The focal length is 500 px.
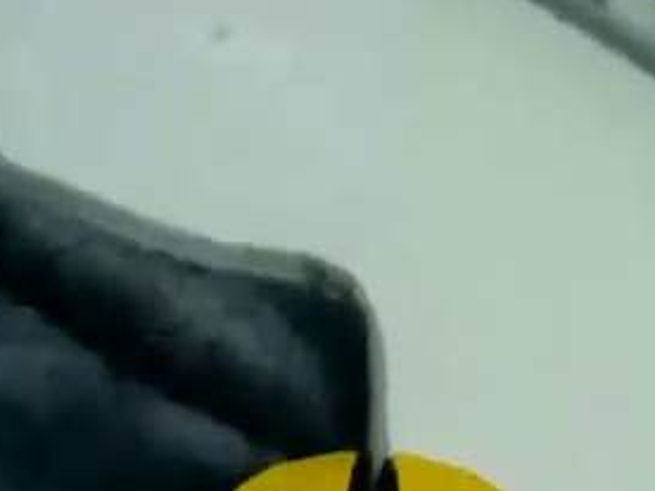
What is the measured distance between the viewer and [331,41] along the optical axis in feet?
1.06

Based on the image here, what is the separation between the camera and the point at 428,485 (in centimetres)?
9.3

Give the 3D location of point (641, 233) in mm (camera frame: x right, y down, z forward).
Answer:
(201, -6, 279)

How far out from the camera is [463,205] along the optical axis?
235 millimetres

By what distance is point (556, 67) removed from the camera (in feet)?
1.54

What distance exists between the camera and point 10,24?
233 mm

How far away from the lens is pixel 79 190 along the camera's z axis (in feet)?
0.56

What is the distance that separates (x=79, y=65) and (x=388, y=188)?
167 mm

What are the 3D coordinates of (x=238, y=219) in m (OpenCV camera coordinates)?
(-0.033, -0.009, 0.184)

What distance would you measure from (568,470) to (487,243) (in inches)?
4.25

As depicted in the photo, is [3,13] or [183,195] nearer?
[183,195]

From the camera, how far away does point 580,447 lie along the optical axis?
155mm

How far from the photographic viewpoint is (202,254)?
0.547 ft

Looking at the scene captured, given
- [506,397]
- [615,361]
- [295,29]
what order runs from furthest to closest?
[295,29], [615,361], [506,397]

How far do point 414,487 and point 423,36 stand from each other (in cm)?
37.6

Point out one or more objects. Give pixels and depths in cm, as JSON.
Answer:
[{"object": "white table", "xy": [516, 157], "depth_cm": 28.7}]

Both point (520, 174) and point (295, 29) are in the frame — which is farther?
point (295, 29)

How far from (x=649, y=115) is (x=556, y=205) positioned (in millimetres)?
363
